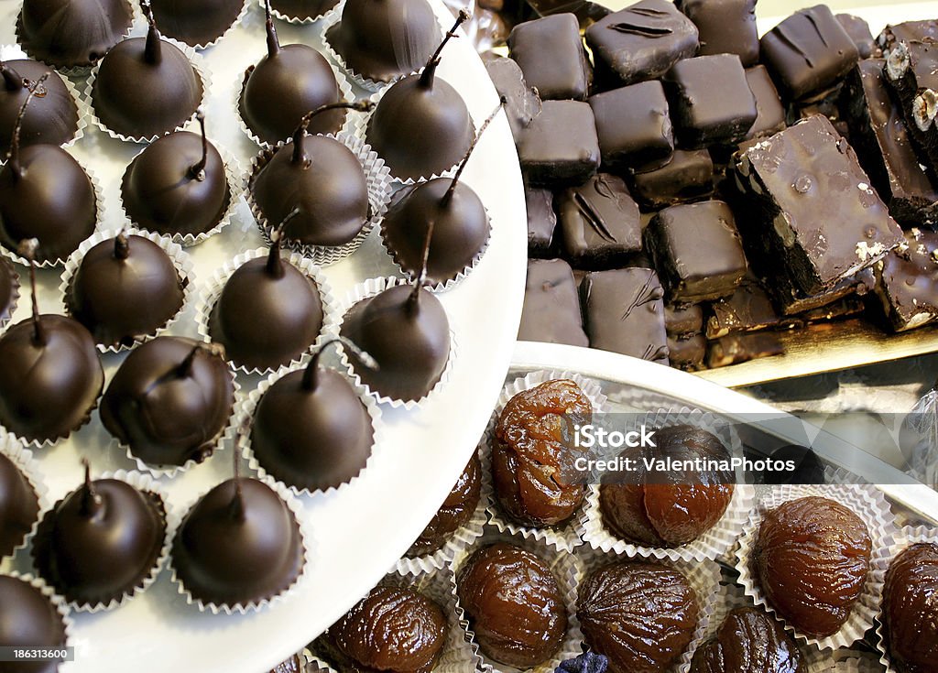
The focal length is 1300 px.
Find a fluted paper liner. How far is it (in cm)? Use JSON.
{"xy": [502, 518], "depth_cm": 33.0}
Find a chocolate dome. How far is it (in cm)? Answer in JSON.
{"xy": [169, 401], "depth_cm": 26.6}
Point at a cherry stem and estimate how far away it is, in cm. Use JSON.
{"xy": [470, 151], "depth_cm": 28.0}
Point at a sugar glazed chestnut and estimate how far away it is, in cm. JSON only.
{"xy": [540, 452], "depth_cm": 31.7}
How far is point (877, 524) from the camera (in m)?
0.326
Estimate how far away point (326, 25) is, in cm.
32.0
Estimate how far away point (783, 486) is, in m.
0.330
